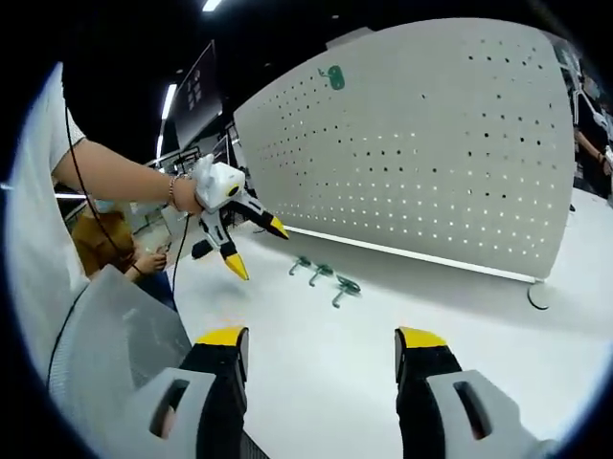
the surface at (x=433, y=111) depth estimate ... 19 cm
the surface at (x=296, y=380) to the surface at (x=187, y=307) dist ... 28 cm
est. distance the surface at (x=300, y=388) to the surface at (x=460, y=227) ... 29 cm
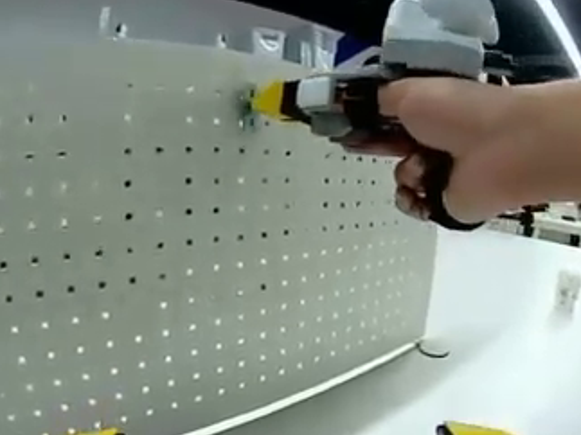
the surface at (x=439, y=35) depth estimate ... 21 cm
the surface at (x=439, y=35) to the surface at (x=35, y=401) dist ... 40 cm
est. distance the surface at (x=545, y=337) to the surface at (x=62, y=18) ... 310 cm
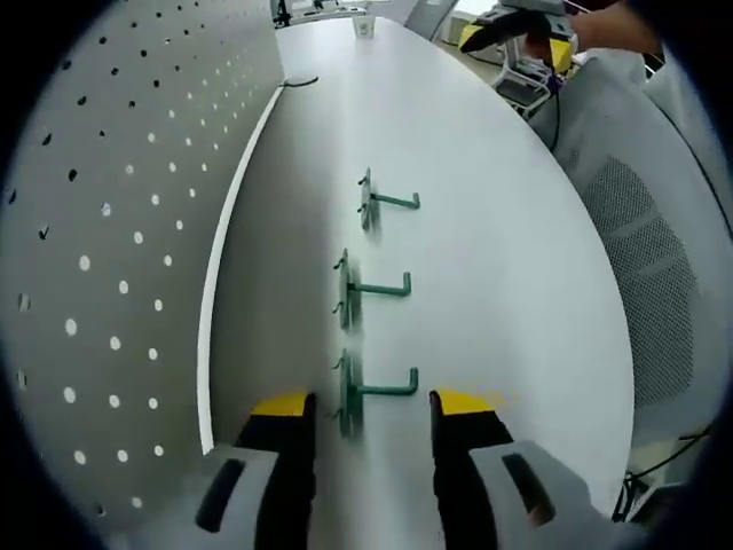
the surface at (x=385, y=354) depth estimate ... 13 cm
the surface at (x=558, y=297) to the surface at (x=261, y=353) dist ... 21 cm
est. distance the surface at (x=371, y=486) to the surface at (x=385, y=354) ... 8 cm
